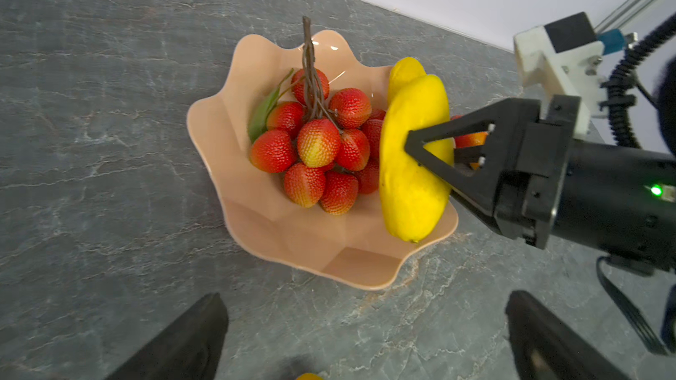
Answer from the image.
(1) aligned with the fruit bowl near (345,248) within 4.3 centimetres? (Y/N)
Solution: N
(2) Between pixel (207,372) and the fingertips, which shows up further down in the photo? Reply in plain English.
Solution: Pixel (207,372) is further down in the photo.
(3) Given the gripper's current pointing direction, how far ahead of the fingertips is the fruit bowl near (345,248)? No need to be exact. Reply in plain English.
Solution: Ignoring sideways offset, the fruit bowl near (345,248) is ahead of the fingertips along the approach axis by 12 centimetres.
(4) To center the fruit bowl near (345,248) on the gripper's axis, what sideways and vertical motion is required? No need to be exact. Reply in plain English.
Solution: To line the gripper up with the fruit bowl near (345,248) in its own frame, it should move 1 centimetre to the left and 10 centimetres down.
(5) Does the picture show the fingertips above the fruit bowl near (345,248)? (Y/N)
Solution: N.
